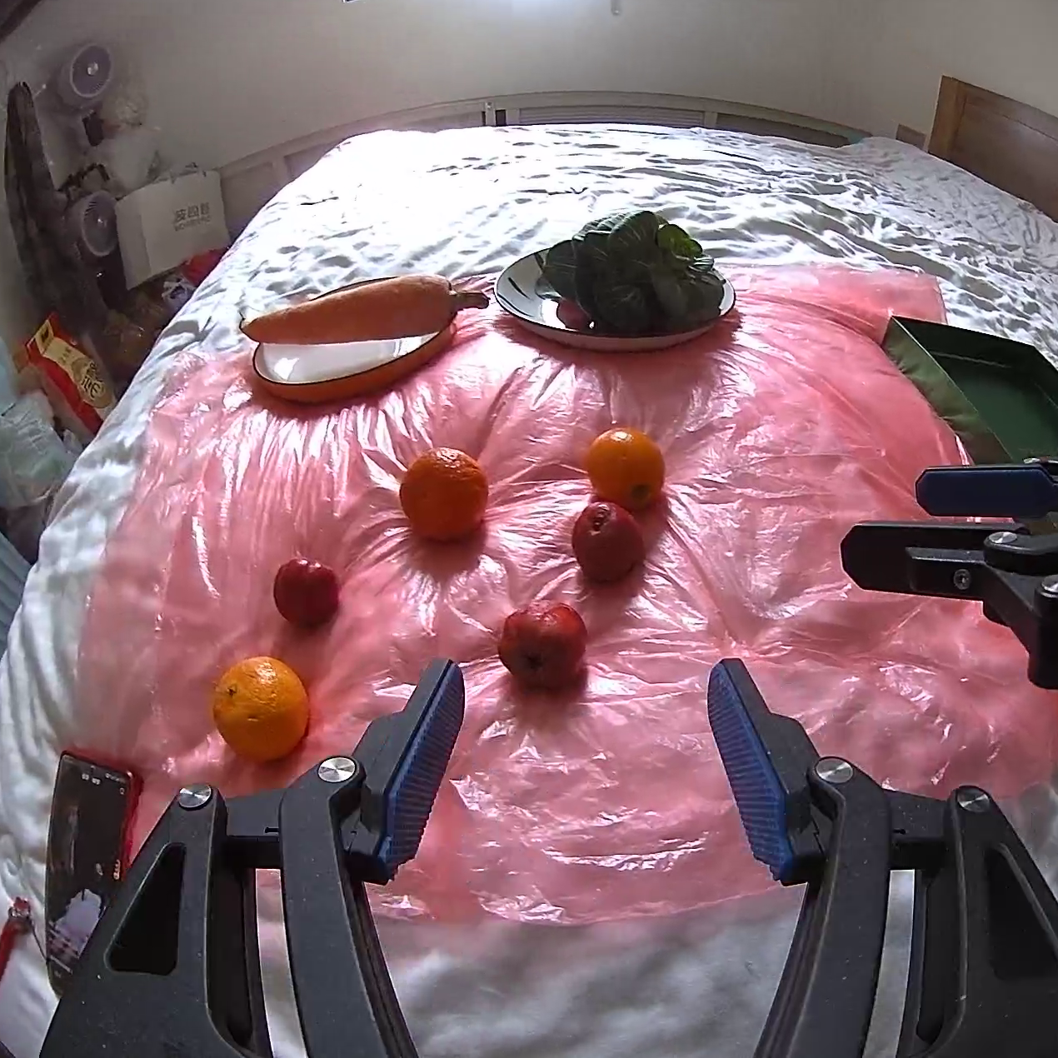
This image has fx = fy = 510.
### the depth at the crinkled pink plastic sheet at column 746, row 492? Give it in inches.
9.8 inches.

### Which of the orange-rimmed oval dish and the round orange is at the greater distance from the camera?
The orange-rimmed oval dish.

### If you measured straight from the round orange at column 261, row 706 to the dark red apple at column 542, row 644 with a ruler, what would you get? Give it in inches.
4.6 inches.

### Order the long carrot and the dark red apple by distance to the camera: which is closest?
The dark red apple.

